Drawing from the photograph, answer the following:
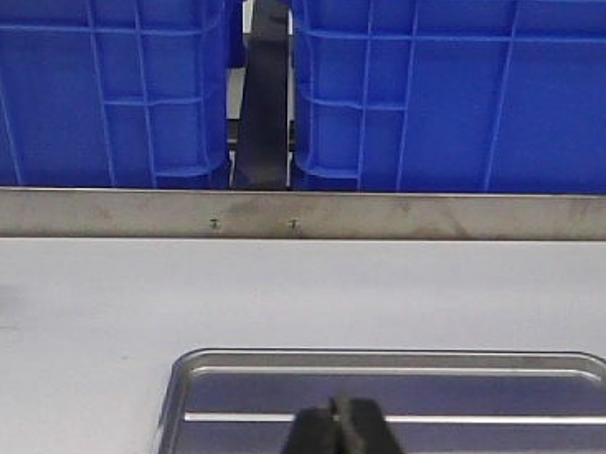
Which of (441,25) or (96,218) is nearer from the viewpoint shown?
(441,25)

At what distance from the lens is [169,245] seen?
57.5 centimetres

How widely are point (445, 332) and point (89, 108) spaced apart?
0.28 meters

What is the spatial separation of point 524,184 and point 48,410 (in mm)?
357

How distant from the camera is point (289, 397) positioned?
16.50 inches

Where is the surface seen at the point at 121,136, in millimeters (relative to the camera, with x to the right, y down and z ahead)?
(-124, -62, 562)

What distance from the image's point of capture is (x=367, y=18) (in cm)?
51.6

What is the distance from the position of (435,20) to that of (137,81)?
0.643 feet

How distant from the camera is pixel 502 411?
410 millimetres

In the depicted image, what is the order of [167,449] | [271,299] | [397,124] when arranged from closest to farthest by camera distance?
[167,449], [271,299], [397,124]

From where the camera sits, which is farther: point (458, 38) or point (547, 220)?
point (547, 220)

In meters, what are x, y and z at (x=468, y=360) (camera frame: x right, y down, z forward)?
(0.091, 0.073, 0.443)

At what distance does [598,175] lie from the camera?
0.58 meters

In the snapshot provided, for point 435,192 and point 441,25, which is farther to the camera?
point 435,192

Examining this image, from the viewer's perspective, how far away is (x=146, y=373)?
0.44 m

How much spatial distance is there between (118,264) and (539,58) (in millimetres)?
309

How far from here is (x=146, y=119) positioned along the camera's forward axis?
1.816ft

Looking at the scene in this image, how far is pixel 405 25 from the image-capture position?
1.697ft

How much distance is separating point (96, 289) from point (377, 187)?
0.21 metres

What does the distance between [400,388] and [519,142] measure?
0.22m

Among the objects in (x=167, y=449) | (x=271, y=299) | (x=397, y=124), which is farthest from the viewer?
(x=397, y=124)

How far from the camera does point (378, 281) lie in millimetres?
532

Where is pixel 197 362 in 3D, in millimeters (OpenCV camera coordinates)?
(-57, 73, 440)
